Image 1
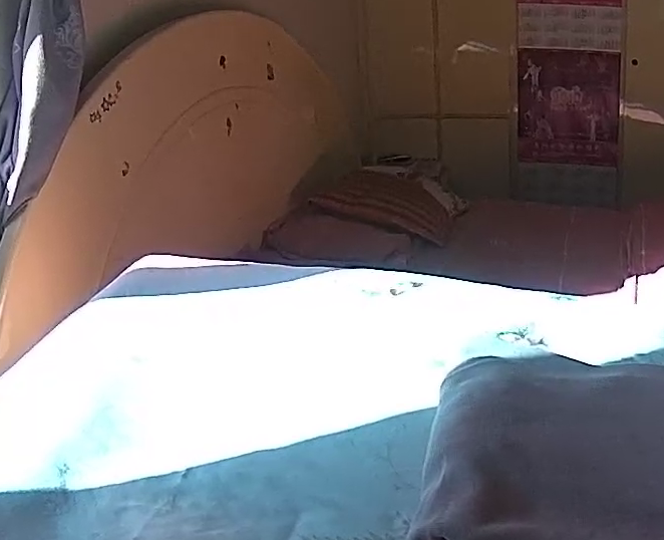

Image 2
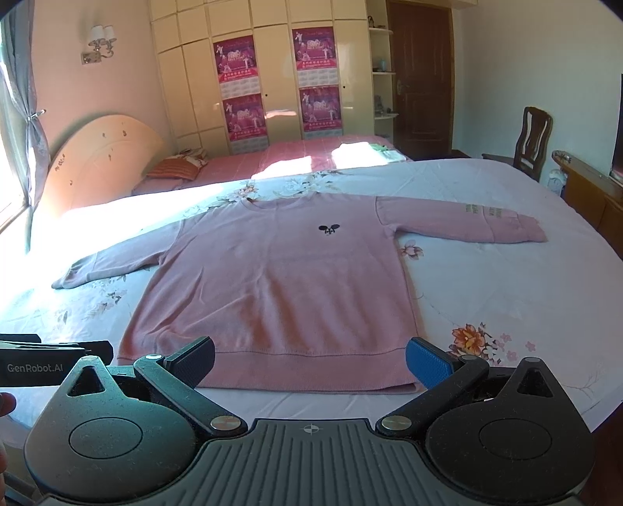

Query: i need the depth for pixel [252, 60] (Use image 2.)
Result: Its depth is about 2.19 m.
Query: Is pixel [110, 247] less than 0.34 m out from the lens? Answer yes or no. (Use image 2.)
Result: no
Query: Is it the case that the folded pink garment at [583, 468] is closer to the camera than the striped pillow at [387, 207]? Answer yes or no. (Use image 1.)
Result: yes
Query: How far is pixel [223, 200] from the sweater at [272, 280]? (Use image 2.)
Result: 0.42 m
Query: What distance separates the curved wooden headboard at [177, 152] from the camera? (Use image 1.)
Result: Estimated at 1.61 m.
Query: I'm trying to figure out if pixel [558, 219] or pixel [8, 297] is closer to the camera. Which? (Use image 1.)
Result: Pixel [8, 297] is closest.
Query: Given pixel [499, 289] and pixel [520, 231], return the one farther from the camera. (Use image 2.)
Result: Pixel [520, 231] lies farther out.
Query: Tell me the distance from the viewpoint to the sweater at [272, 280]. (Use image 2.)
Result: I'd estimate 0.51 m.
